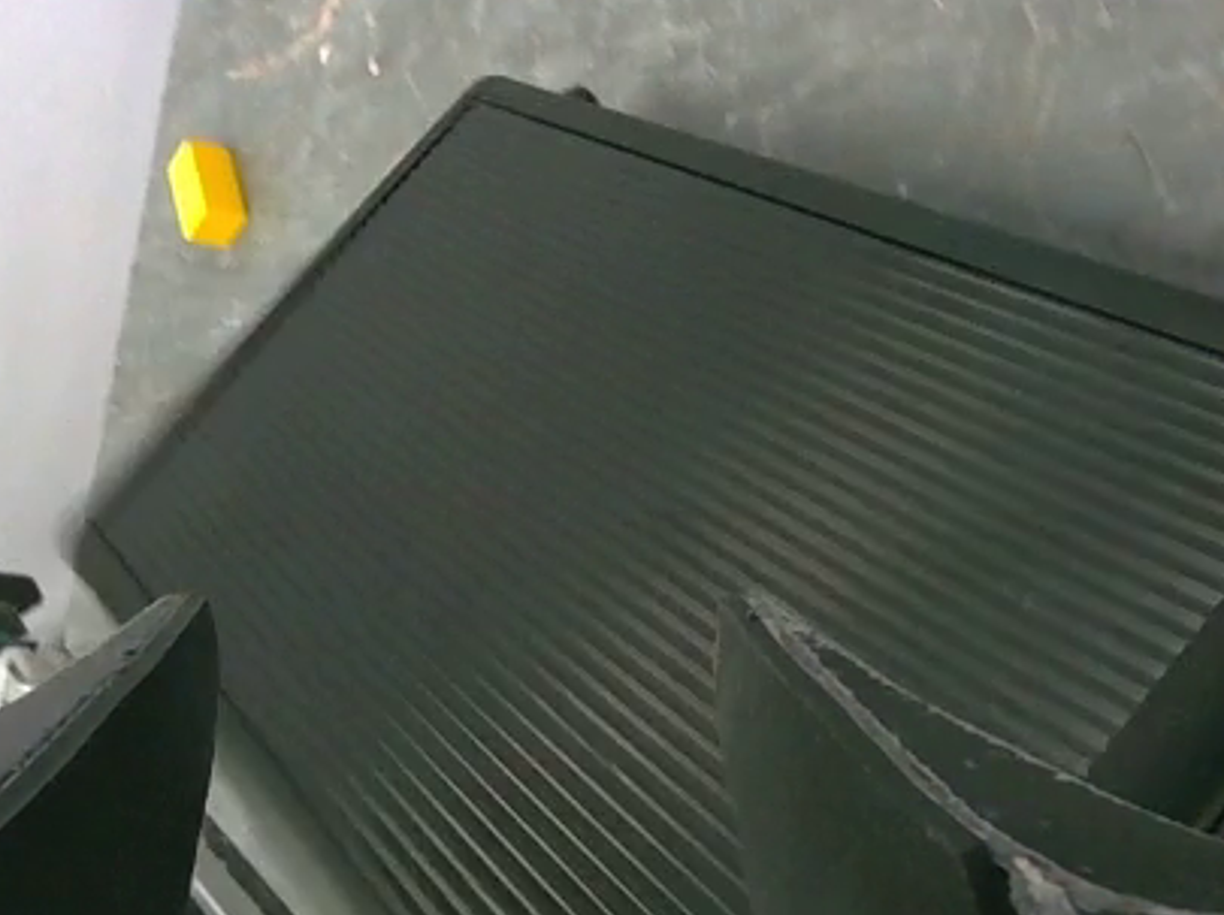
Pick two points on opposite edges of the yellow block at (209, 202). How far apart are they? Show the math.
Real size ≈ 5.7 cm
Endpoints: (194, 141), (220, 246)
Size in pixels = √((220 − 194)² + (246 − 141)²) = 108 px
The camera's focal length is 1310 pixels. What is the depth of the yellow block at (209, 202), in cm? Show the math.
Depth = focal length × real size ÷ size in pixels = 1310 × 5.7 ÷ 108 = 69.1 cm
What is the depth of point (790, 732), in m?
0.115
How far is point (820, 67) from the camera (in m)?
0.391
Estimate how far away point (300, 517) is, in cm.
36.6
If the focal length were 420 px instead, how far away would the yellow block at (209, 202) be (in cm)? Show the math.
Depth = focal length × real size ÷ size in pixels = 420 × 5.7 ÷ 108 = 22.2 cm
